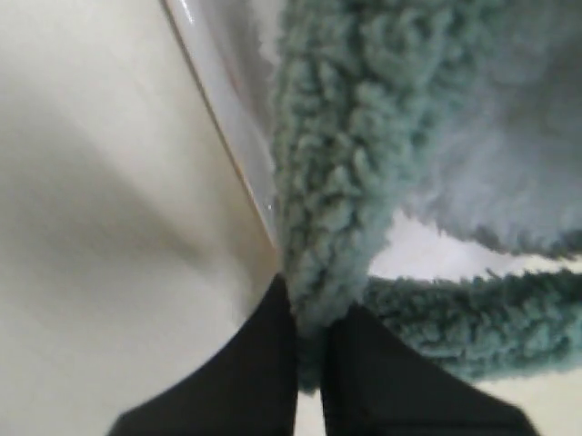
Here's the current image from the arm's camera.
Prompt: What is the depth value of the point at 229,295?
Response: About 6.3 inches.

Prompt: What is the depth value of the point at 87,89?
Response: About 5.0 inches.

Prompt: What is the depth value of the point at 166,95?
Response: About 5.3 inches.

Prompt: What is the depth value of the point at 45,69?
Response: About 4.8 inches.

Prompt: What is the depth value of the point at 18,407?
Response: About 5.5 inches.

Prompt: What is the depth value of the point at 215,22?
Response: About 5.3 inches.

